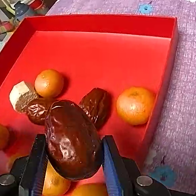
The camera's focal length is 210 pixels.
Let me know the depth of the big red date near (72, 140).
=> 10.3cm
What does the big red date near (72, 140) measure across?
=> 2.9cm
